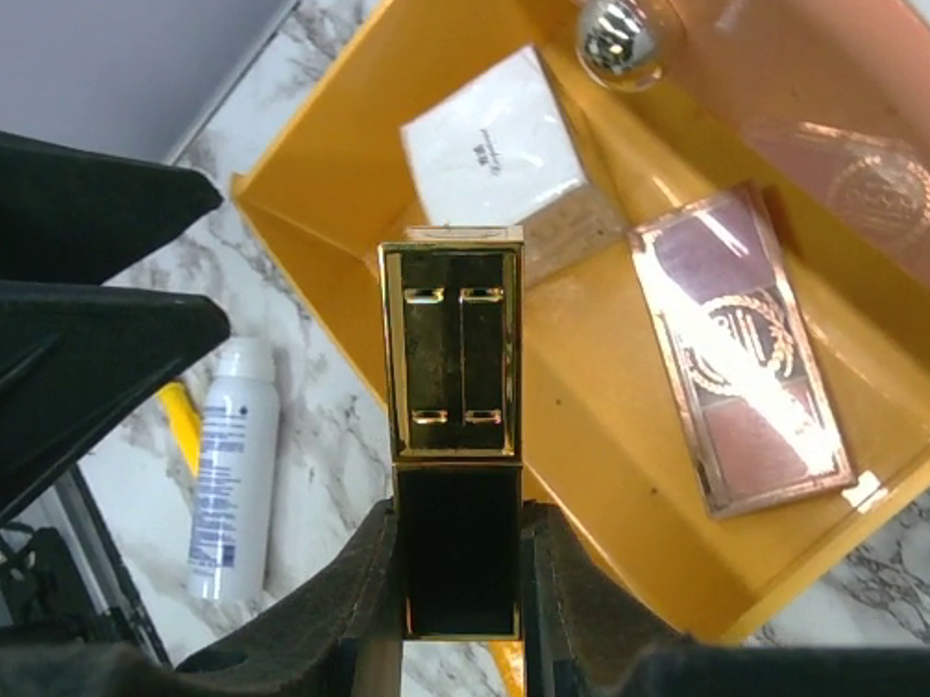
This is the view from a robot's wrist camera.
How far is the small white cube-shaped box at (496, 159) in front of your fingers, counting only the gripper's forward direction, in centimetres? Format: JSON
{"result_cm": 13.7}
